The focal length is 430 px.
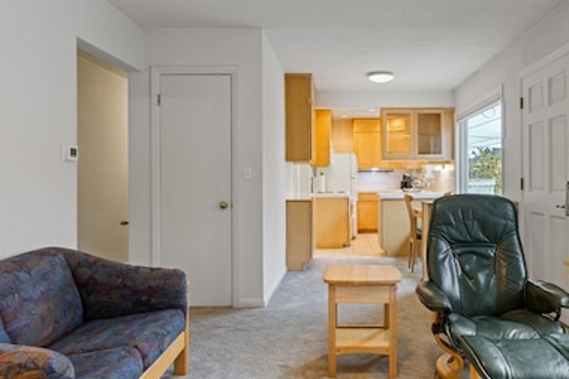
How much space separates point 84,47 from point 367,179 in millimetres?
5945

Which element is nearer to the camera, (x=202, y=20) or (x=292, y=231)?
(x=202, y=20)

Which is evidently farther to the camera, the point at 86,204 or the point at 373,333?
the point at 86,204

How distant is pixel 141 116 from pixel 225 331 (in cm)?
201

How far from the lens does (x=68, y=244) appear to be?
2.91 m

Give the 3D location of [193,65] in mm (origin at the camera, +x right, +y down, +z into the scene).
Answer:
(-753, -1071, 3927)

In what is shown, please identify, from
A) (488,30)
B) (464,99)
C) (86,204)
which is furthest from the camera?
(464,99)

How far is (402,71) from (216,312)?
3.39m

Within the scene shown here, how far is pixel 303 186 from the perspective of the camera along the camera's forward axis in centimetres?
666

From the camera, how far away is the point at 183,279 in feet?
8.19

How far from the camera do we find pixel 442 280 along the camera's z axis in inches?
92.6

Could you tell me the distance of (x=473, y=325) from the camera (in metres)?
2.05

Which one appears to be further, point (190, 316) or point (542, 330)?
point (190, 316)

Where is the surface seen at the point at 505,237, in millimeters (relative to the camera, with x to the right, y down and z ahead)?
(1336, 290, 2434)

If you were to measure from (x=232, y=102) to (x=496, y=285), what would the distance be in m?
2.61

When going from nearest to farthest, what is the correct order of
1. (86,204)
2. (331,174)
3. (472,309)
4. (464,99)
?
(472,309), (86,204), (464,99), (331,174)

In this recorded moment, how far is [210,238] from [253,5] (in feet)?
6.40

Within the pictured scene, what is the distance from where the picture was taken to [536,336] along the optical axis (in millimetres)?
1865

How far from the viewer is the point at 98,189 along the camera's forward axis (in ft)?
14.4

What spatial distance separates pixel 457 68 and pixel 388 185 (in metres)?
3.70

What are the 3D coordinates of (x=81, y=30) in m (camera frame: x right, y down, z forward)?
(-1.30, -1.03, 3.09)

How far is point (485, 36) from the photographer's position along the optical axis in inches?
147

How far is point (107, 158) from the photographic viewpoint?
4529 millimetres
